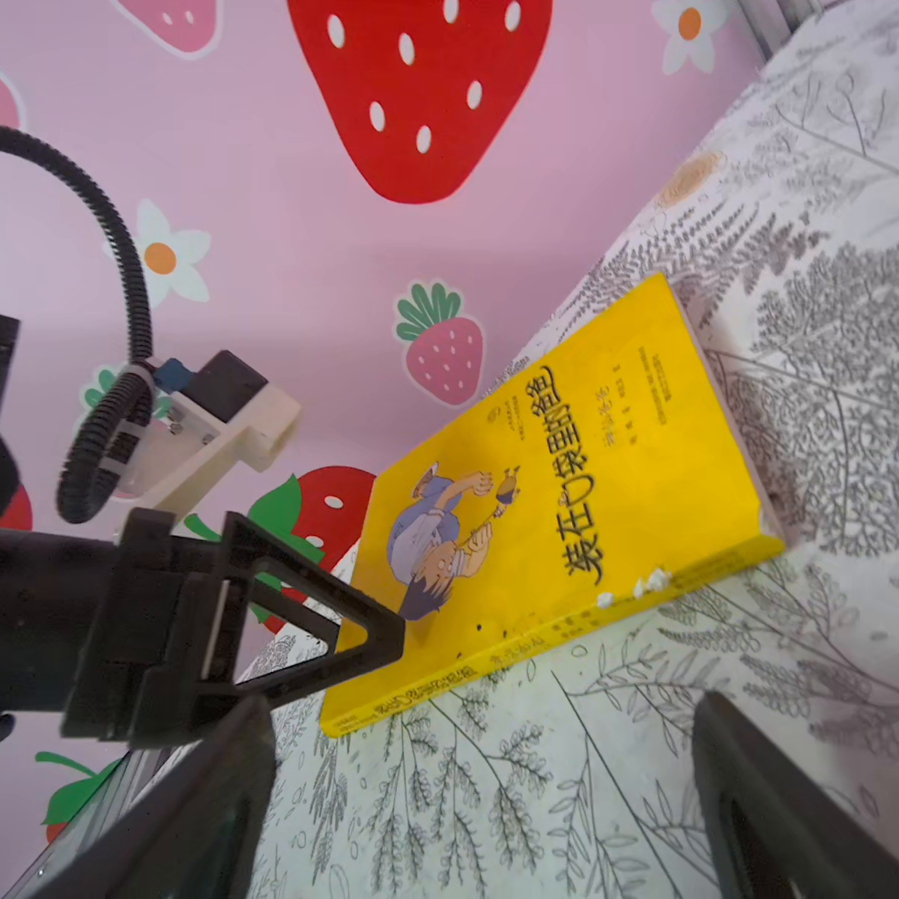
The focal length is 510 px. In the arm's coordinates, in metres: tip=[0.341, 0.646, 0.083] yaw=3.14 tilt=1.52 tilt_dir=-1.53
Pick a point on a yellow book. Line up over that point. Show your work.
Yellow book: pixel (583, 500)
Where the gripper would land: (649, 843)
Error right in the picture ≈ 0.015 m, ignoring height (the point only appears left of the landing spot because of the viewpoint)
Error up in the picture ≈ 0.091 m
Picture right, in the arm's axes = (cos(yaw), sin(yaw)) = (cos(3.14), sin(3.14)) = (-1.000, 0.002)
Picture up, in the arm's axes = (-sin(yaw), cos(yaw)) = (-0.002, -1.000)
Move = error right × picture right + error up × picture up = 0.015 × (-1.000, 0.002) + 0.091 × (-0.002, -1.000) = (-0.015, -0.091) m
Goal = tip + move = (0.341, 0.646) + (-0.015, -0.091) = (0.326, 0.555) m
Distance to move = √((-0.015)² + (-0.091)²) = 0.092 m
Lined up to begin with (within 0.02 m)? 0.092 ≥ 0.02, so no
